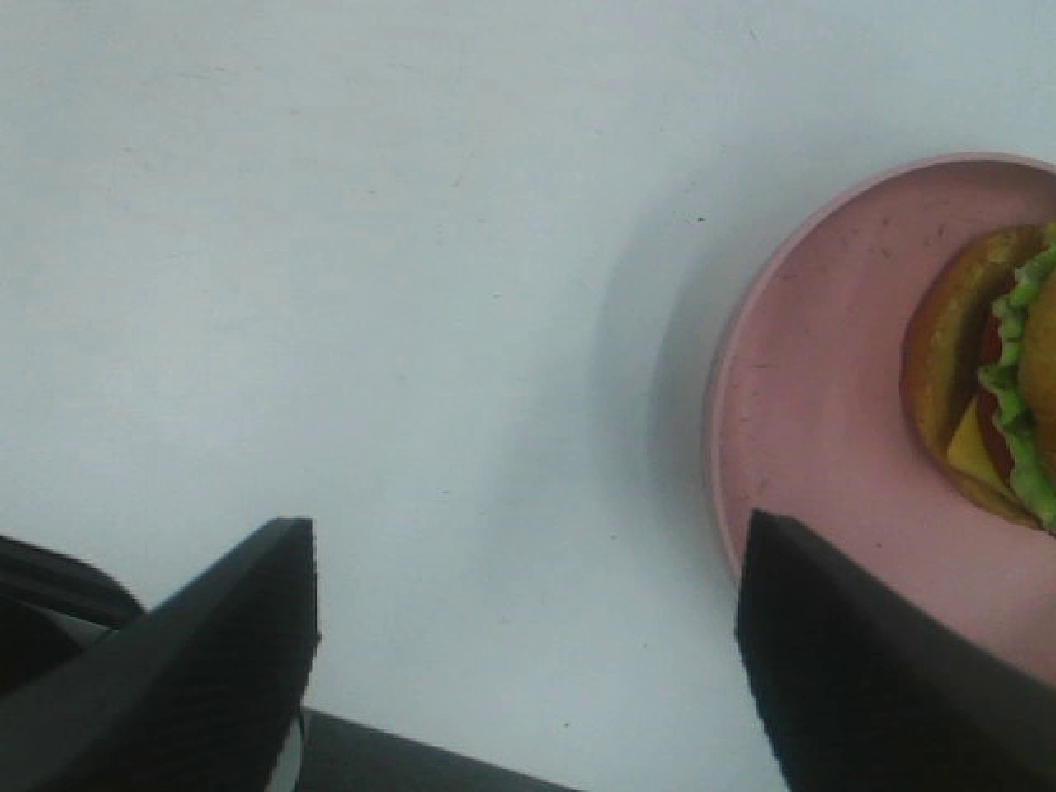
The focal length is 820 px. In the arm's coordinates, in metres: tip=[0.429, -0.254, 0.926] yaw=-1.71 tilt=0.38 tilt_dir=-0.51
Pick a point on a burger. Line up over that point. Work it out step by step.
Burger: pixel (990, 398)
Spot straight below the gripper: (444, 446)
Offset right in the picture ≈ 0.167 m
Offset up in the picture ≈ 0.019 m
Picture right, in the arm's axes = (cos(yaw), sin(yaw)) = (cos(-1.71), sin(-1.71)) = (-0.139, -0.990)
Picture up, in the arm's axes = (-sin(yaw), cos(yaw)) = (0.990, -0.139)
Move = offset right × picture right + offset up × picture up = 0.167 × (-0.139, -0.990) + 0.019 × (0.990, -0.139) = (-0.004, -0.168) m
Target = tip + move = (0.429, -0.254) + (-0.004, -0.168) = (0.425, -0.422) m
Length of the move = √((-0.004)² + (-0.168)²) = 0.168 m
Lined up already (within 0.02 m)? 0.168 ≥ 0.02, so no
